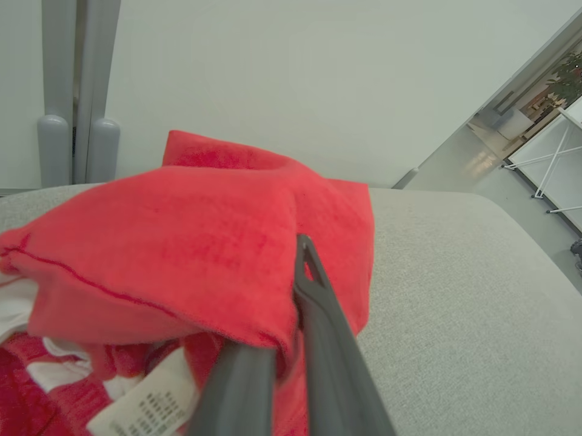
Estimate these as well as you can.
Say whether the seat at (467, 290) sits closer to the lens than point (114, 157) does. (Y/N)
Y
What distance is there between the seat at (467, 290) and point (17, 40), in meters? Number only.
0.666
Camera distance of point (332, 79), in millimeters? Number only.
598
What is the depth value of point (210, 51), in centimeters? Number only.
46.5
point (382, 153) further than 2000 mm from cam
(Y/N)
N
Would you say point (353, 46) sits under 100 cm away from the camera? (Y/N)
Y
